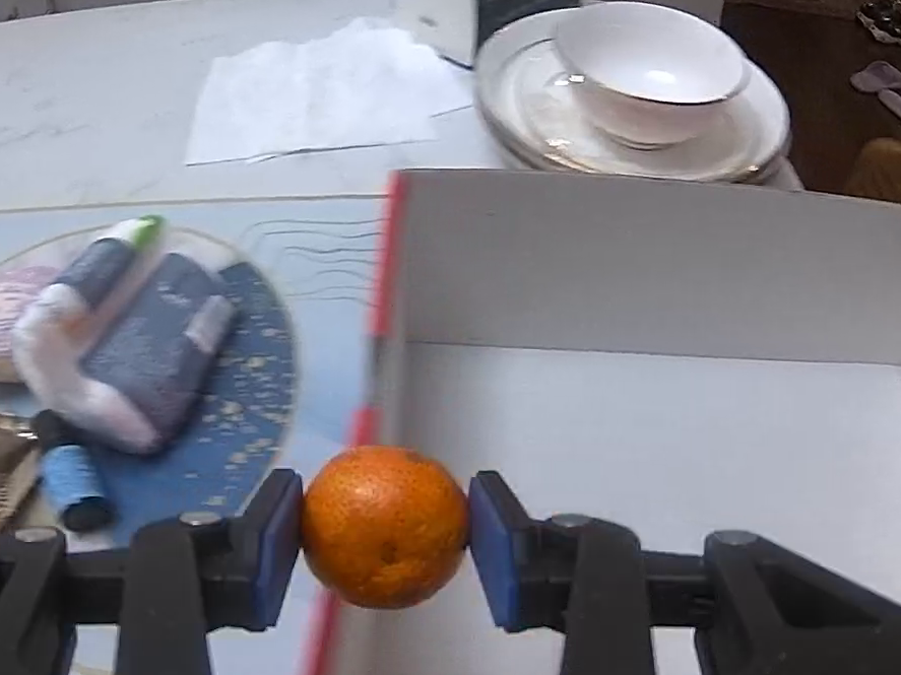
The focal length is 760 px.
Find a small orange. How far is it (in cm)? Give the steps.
Pixel: (385, 516)
Edge pixels: (384, 447), (384, 608)
Size in the image = 608 − 447 = 161 px
Real size ≈ 3.1 cm
Depth = focal length × real size ÷ size in the image = 760 × 3.1 ÷ 161 = 14.6 cm
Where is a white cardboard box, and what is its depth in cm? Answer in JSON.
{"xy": [820, 375], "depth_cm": 34.9}
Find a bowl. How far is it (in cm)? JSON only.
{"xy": [650, 72], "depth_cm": 43.0}
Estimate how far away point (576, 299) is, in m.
0.343
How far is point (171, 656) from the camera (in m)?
0.064
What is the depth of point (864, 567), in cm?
27.9
